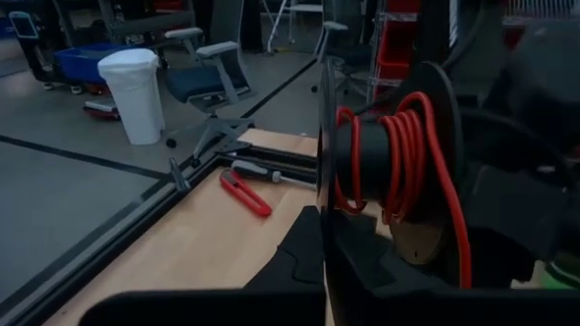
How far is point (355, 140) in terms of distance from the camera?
0.118m

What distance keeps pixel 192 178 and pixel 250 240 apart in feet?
0.639

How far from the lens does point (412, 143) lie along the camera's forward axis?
0.378 ft

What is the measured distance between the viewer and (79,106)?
316.1 centimetres

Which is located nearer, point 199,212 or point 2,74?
point 199,212

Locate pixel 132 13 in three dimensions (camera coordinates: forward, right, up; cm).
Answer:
(352.9, -172.1, 164.0)

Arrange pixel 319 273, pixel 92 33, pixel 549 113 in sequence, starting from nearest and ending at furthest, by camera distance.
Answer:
pixel 319 273, pixel 549 113, pixel 92 33

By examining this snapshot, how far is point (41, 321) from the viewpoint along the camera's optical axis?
1.225ft

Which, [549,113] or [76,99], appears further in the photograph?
[76,99]

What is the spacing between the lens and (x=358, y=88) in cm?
309.2

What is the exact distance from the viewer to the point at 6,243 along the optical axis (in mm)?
1604

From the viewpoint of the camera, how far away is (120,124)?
9.222ft

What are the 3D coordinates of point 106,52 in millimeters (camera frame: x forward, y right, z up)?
(2739, -1562, 939)

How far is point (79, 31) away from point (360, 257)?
13.150 feet

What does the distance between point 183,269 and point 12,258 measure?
63.56 inches

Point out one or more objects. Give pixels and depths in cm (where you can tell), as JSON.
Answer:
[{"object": "red wire", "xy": [409, 147]}, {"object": "spool", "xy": [428, 236], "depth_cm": 11.2}]

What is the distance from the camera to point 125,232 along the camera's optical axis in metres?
0.481

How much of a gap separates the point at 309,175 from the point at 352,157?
49.3 centimetres
